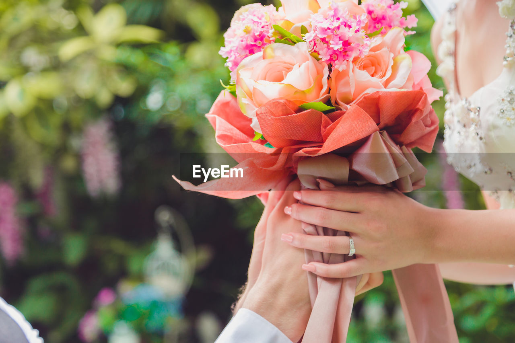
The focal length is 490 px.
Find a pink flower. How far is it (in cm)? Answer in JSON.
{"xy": [382, 71], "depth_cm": 50.0}
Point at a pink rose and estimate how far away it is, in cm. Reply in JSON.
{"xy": [280, 78], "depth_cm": 50.4}
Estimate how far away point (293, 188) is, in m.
0.566
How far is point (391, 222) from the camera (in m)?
0.528
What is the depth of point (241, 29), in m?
0.528
